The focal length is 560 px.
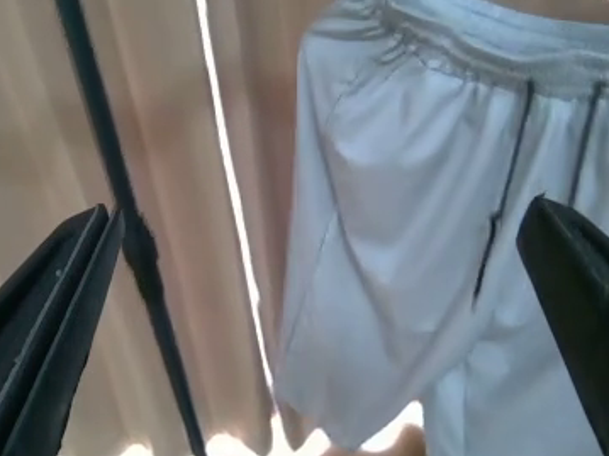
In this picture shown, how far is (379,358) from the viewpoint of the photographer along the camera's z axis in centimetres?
60.1

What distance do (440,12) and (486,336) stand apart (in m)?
0.28

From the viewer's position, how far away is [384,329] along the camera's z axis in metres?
0.57

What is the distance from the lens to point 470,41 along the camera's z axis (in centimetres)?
39.6

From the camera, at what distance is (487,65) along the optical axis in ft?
1.30

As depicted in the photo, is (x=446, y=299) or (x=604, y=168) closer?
(x=604, y=168)

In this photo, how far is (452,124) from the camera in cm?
43.5

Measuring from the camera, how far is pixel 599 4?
0.70 meters

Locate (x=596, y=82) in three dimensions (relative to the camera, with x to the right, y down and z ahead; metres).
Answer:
(0.178, -0.089, 0.349)

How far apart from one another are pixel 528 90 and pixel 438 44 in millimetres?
74

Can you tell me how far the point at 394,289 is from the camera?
1.752 feet

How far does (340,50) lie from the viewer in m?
0.46

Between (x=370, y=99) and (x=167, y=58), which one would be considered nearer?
(x=370, y=99)

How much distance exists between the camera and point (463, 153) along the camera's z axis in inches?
17.27

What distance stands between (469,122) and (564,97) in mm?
74

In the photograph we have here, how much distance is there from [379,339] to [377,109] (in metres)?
0.25

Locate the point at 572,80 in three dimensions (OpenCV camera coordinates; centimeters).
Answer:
(16.8, -9.3, 35.7)

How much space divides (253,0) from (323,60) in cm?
20.3

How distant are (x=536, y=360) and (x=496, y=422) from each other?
106mm

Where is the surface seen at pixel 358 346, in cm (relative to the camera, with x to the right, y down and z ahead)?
(5.8, 13.0, 60.6)

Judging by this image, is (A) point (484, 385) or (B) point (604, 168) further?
(A) point (484, 385)
